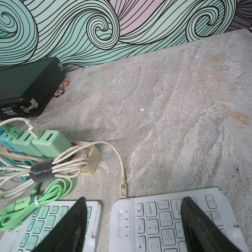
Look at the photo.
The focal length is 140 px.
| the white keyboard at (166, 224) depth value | 0.174 m |
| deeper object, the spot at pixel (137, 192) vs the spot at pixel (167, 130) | the spot at pixel (167, 130) |
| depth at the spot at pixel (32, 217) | 0.223 m |
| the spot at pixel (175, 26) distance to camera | 0.460 m |
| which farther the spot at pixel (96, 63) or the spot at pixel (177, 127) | the spot at pixel (96, 63) |
